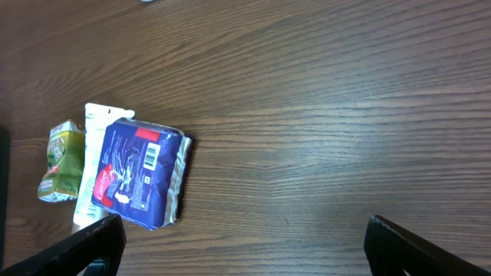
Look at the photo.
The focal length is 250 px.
**Question:** Which way, left or right in the camera's view, would the purple pack at (146,150) move if kicked on the side turned away from the green packet at (60,183)?
Options: right | left
**Answer:** left

**Question:** If you read the photo like a line of English text, does the purple pack at (146,150) come before or after the middle?
Options: after | before
**Answer:** before

